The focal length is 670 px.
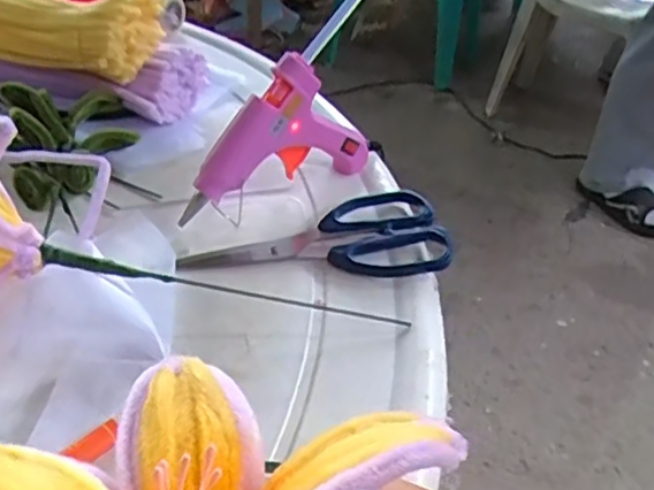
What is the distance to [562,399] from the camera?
4.120 feet

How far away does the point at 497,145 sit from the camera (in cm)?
190.7

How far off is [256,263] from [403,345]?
0.336ft

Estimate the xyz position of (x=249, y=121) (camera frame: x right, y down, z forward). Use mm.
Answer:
(-47, -75, 407)

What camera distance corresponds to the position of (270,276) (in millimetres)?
399

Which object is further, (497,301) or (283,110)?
(497,301)

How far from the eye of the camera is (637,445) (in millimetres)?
1174

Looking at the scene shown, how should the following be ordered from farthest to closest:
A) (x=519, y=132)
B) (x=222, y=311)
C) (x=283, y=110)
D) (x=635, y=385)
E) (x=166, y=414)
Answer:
1. (x=519, y=132)
2. (x=635, y=385)
3. (x=283, y=110)
4. (x=222, y=311)
5. (x=166, y=414)

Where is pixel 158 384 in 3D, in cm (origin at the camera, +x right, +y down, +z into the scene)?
(-4.5, 3.8, 18.0)

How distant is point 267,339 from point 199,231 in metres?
0.095

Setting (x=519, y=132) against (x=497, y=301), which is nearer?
(x=497, y=301)

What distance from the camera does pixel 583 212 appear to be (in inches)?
66.49

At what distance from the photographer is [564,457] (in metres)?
1.177

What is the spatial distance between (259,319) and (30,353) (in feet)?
0.380

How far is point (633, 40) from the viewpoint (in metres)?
1.499

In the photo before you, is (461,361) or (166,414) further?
(461,361)

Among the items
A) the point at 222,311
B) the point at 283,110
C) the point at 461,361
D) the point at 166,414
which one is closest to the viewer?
the point at 166,414

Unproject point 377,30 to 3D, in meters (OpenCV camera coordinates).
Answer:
(0.168, -0.721, 2.256)

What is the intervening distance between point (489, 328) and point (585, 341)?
193 millimetres

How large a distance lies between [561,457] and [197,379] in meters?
1.140

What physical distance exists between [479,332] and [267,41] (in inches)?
59.67

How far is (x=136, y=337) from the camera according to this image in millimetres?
337

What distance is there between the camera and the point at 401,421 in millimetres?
173
